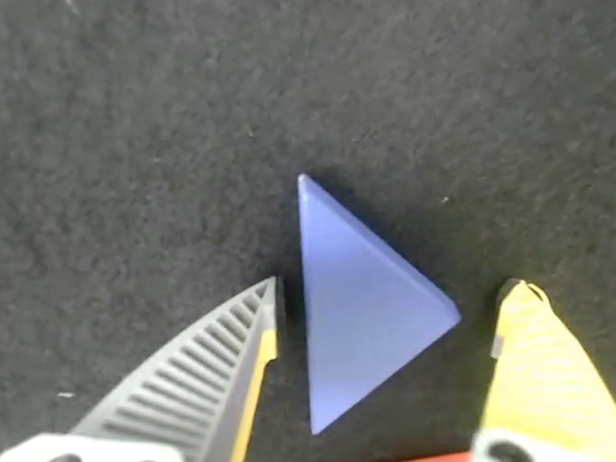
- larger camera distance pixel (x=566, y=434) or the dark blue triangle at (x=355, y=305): the dark blue triangle at (x=355, y=305)
